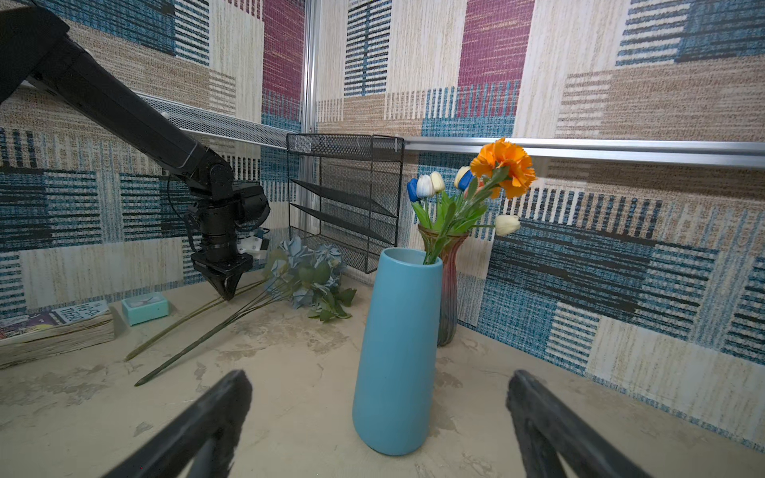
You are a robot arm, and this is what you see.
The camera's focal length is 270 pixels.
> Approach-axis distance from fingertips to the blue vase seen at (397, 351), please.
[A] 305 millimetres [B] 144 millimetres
B
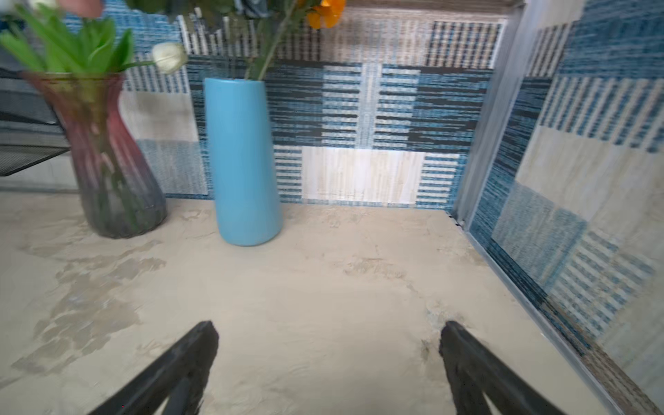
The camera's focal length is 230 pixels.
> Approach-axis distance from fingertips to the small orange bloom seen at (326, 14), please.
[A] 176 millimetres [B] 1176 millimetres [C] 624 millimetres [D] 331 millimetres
D
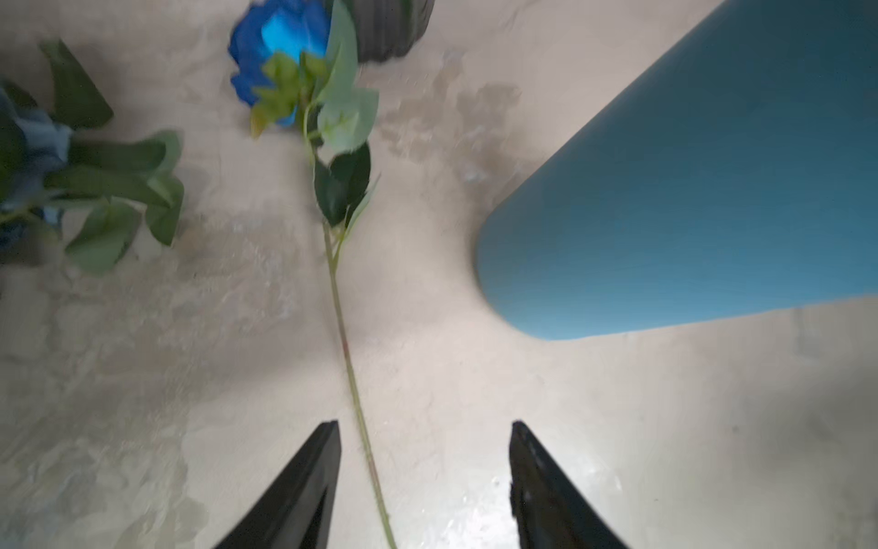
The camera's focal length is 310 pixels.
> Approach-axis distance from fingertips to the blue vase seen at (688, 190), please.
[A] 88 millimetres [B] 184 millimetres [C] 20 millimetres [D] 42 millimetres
C
